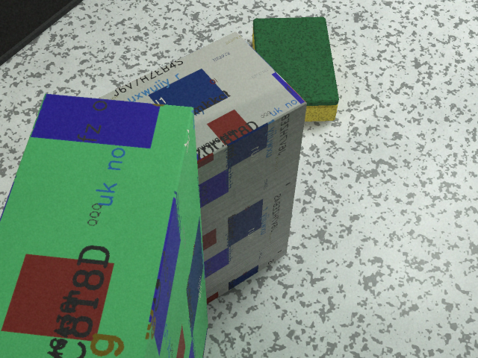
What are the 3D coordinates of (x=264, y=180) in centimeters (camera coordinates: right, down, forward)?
(1.4, 0.1, 39.0)

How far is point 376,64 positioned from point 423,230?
0.164 meters

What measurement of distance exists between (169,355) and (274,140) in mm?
133

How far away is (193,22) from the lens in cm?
62.3

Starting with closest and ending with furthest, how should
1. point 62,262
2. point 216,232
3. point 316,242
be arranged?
point 62,262
point 216,232
point 316,242

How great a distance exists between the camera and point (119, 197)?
253 millimetres

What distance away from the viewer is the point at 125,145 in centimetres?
26.7

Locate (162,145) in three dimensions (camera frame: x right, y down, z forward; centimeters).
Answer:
(-2.9, -1.3, 26.7)

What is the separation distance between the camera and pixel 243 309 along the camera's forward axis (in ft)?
1.532

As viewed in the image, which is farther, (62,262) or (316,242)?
(316,242)

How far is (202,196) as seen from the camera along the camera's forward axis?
361 millimetres

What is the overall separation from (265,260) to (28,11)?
32.0 cm

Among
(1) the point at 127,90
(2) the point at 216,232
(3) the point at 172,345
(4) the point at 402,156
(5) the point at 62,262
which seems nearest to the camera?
(5) the point at 62,262

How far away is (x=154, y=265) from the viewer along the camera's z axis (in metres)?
0.238

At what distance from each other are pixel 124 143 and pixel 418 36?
1.368 ft

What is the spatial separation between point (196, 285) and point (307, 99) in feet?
0.746

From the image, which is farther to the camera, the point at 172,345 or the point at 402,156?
the point at 402,156

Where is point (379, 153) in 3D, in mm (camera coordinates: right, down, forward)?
(108, -20, 542)

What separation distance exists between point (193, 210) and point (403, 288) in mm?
220

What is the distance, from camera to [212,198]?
369 millimetres

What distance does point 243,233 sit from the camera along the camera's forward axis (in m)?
0.422

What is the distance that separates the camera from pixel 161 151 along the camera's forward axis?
265 mm
